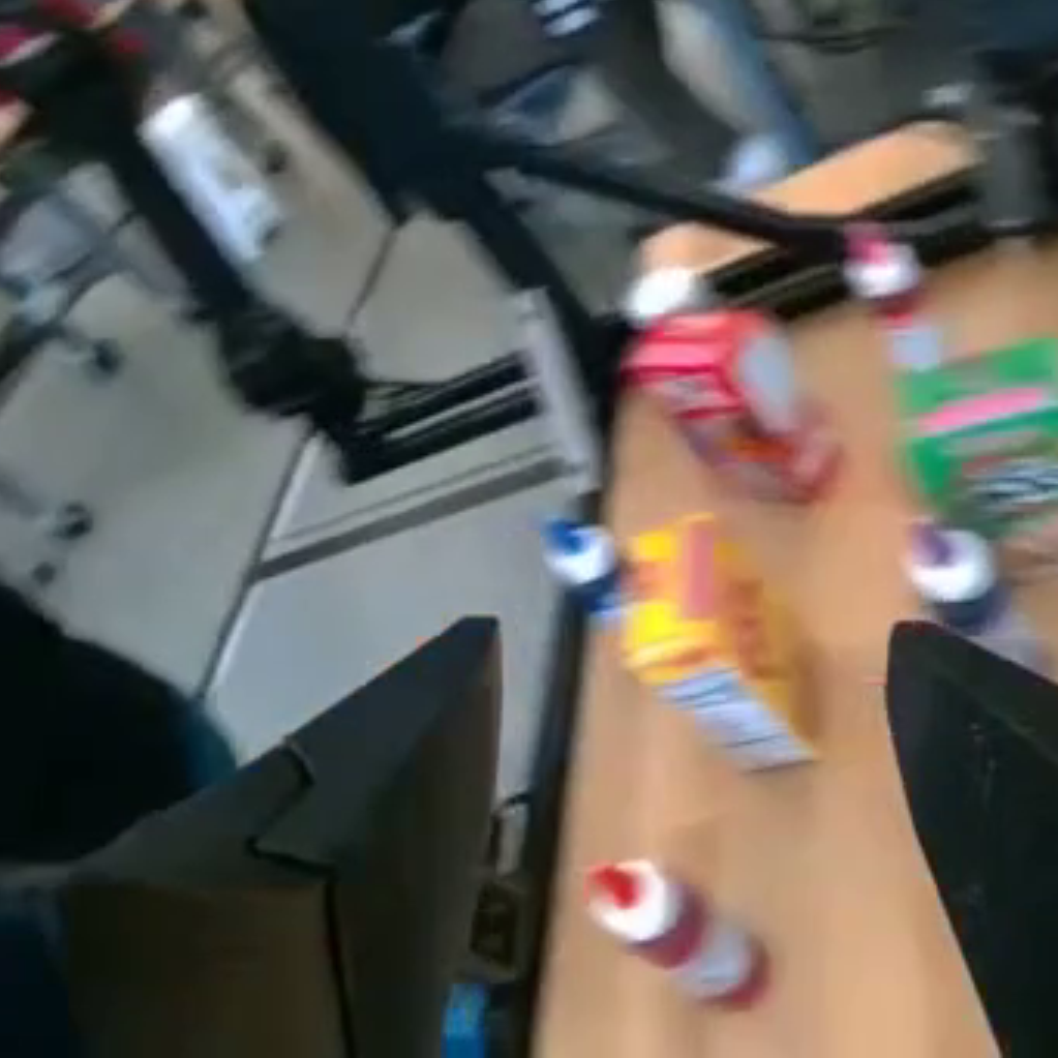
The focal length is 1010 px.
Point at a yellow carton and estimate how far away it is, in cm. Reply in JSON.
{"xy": [708, 628], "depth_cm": 42.5}
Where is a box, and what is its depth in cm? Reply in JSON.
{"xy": [997, 426], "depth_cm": 41.6}
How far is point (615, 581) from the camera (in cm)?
53.3
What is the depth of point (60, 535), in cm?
349.8
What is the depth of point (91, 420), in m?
4.161
